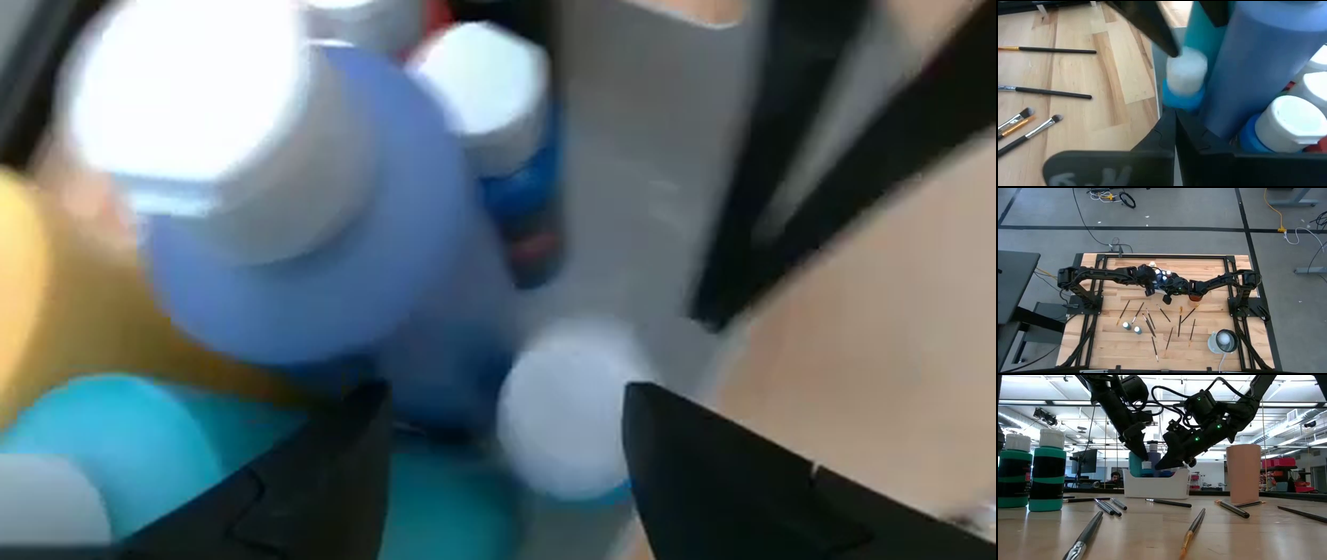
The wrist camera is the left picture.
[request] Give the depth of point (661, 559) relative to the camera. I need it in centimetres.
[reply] 9.3 centimetres
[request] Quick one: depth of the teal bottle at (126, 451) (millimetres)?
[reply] 81 millimetres
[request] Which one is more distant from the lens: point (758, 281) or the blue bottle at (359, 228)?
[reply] point (758, 281)
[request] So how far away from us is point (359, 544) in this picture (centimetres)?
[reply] 8.3 centimetres
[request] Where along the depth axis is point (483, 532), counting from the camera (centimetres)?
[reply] 16.8 centimetres
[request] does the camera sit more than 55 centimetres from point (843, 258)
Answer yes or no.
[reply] no
